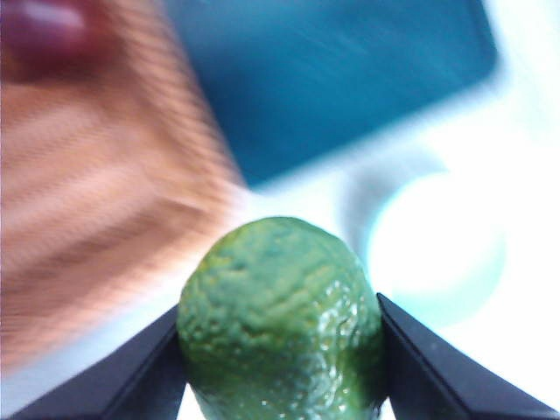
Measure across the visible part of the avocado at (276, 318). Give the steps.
True span ≈ 4.9 cm
Endpoints: (178, 318), (381, 318)
Apparent span = 381 - 178 = 203 px
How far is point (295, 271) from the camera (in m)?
0.085
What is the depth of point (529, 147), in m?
0.380
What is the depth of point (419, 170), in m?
0.347
